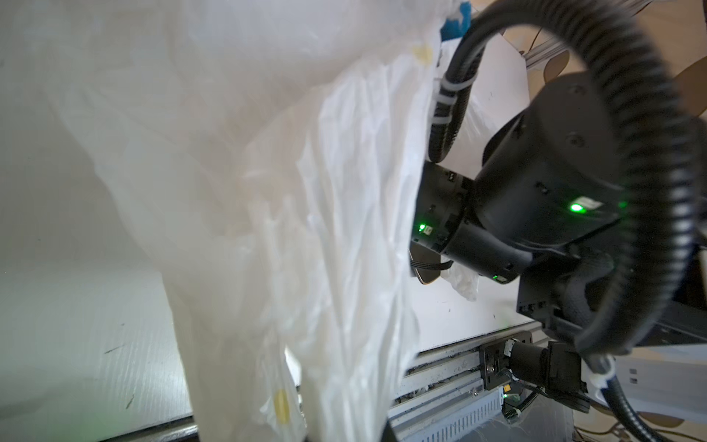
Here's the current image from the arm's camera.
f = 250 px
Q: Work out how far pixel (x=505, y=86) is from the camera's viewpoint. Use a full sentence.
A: The camera is separated from pixel (x=505, y=86) by 0.647 m.
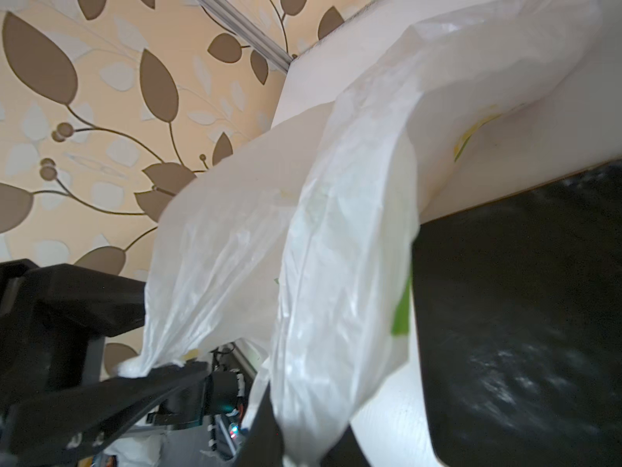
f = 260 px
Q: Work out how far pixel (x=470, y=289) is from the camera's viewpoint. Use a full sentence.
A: The camera is separated from pixel (x=470, y=289) by 0.250 m.
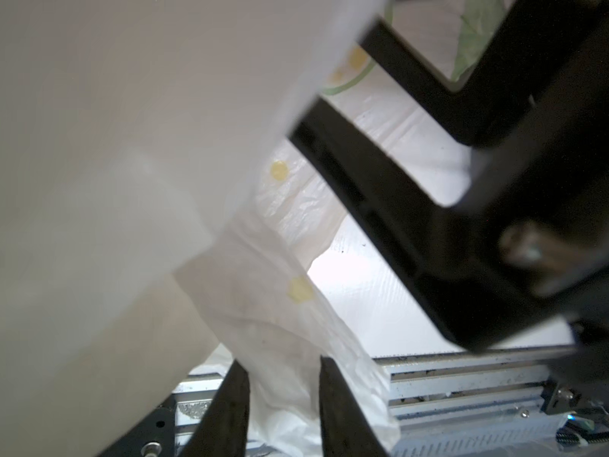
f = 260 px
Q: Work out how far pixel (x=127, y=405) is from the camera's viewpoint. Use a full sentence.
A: The camera is separated from pixel (x=127, y=405) by 0.169 m.
